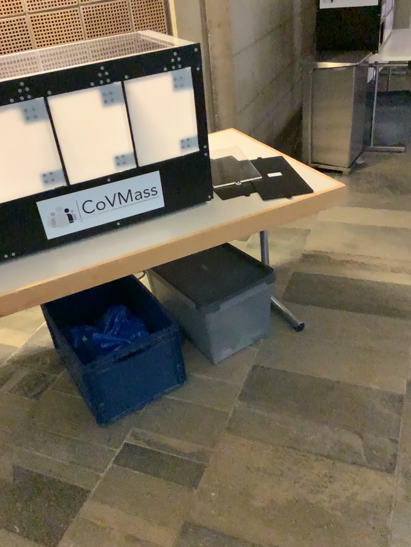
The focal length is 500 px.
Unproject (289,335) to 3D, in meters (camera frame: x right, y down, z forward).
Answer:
(0.38, 0.28, 2.27)

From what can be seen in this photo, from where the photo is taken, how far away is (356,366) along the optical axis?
206 centimetres

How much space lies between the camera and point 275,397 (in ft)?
6.46

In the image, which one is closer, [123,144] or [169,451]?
[123,144]

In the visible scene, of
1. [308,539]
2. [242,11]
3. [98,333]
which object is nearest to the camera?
[308,539]

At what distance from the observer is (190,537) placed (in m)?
1.54

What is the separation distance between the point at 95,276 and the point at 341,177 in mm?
2567

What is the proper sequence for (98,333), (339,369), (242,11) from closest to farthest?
(339,369)
(98,333)
(242,11)

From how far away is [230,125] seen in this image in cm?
340

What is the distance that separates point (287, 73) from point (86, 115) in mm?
3797

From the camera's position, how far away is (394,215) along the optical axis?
10.2ft

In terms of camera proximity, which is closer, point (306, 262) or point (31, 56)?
point (31, 56)

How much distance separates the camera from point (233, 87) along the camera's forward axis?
11.3 ft

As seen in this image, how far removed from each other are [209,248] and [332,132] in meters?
1.95

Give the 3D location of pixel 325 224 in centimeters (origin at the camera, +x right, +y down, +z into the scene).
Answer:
(74, -30, 311)

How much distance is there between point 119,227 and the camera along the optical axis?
171cm

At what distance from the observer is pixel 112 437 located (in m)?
1.88

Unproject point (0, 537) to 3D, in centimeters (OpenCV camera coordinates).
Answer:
(-65, 84, 160)

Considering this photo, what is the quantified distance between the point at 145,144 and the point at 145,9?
1337 millimetres

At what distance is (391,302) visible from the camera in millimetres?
2383

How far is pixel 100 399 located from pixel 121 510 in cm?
41

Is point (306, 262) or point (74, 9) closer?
point (74, 9)

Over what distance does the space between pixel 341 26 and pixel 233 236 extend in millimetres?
2709
